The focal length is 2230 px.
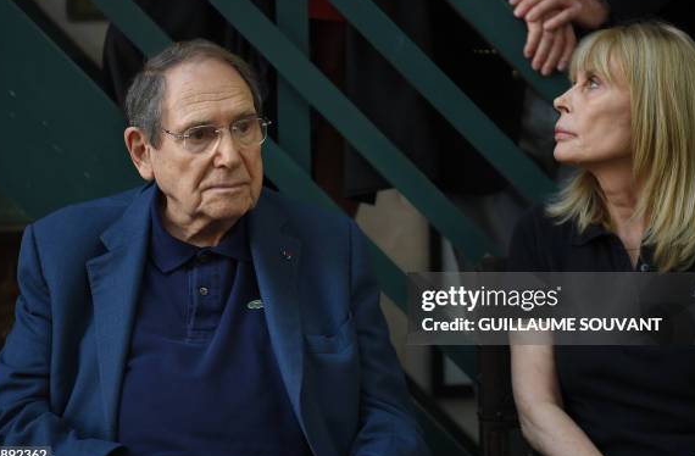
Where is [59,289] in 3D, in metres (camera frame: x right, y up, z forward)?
(-0.58, -0.12, 4.51)

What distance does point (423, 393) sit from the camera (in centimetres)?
707

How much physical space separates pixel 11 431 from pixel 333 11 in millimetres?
2096

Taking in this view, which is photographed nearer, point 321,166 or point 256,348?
point 256,348

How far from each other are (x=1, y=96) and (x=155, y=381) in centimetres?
131

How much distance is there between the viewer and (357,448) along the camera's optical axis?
4.52 metres

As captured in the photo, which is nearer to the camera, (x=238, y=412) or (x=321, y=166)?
(x=238, y=412)

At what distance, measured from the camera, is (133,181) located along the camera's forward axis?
18.4 ft

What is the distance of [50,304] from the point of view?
453 cm

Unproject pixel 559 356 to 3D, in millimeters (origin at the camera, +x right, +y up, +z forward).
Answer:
(482, -293, 5080)

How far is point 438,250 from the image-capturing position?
356 inches

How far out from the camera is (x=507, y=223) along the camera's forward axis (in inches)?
261

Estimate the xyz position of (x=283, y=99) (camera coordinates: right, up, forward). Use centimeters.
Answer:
(-17, 33, 576)

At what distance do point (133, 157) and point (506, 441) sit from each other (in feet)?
3.84

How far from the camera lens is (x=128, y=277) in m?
4.53

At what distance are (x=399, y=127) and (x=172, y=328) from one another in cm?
164

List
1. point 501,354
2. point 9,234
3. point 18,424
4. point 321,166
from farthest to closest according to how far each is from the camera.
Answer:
point 9,234 > point 321,166 > point 501,354 > point 18,424

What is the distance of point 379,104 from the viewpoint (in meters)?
6.00

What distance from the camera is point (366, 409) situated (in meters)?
4.64

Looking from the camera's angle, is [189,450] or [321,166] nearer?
[189,450]

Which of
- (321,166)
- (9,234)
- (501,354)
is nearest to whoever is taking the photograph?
(501,354)

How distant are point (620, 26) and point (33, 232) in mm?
1552

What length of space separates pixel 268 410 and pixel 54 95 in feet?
4.47
